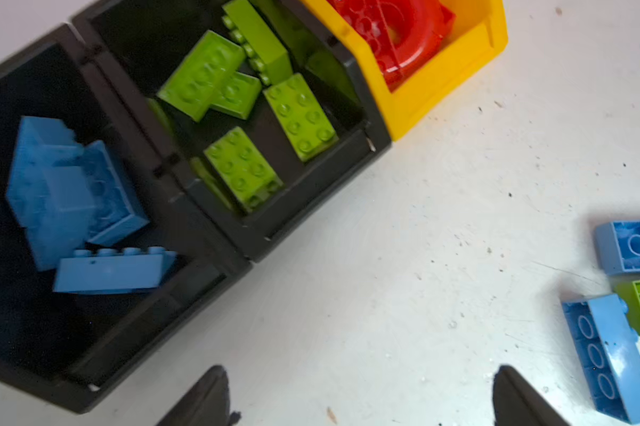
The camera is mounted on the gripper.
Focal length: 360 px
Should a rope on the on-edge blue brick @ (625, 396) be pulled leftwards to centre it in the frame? yes
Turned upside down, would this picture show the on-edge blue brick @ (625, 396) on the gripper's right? no
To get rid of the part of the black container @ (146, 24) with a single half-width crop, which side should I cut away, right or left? left
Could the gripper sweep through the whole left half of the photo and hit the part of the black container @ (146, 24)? yes
